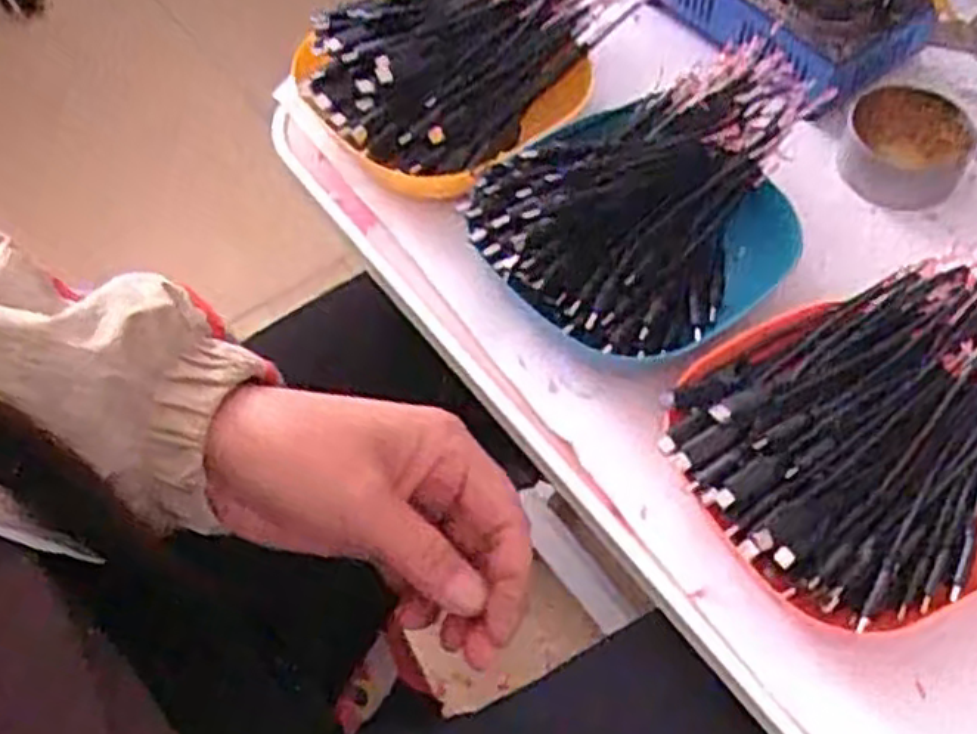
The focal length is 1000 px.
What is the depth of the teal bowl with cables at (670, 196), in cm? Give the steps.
Edge pixels: (484, 260), (831, 91)
True size ≈ 18.5 cm
Apparent size = √((831 − 484)² + (260 − 91)²) = 386 px
Distance = focal length × true size ÷ apparent size = 1000 × 18.5 ÷ 386 = 47.9 cm
